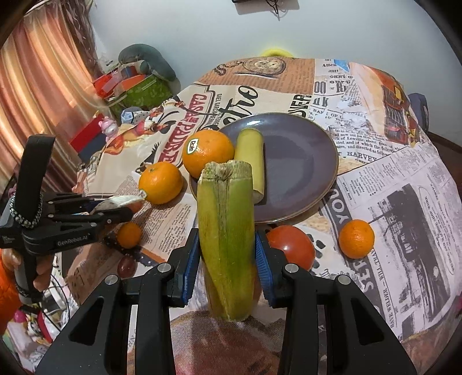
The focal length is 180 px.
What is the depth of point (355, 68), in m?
0.30
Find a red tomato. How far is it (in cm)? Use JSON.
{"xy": [292, 245], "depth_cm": 12.2}
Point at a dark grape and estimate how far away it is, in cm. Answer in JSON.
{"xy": [126, 267], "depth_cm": 16.8}
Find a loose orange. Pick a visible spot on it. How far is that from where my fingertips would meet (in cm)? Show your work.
Where the fingertips would meet: at (227, 240), depth: about 12.9 cm
Loose orange: at (160, 183), depth: about 21.1 cm
Forward = object depth - fingertip depth = 21.1 - 12.9 = 8.2 cm
Right of the fingertips: about -8.2 cm
Down from the fingertips: about -4.6 cm
Distance = sqrt(forward^2 + right^2 + down^2) = sqrt(8.2^2 + (-8.2)^2 + (-4.6)^2) = 12.5 cm
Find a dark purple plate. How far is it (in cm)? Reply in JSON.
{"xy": [303, 173], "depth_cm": 19.6}
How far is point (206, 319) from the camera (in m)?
0.13
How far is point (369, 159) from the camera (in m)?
0.18
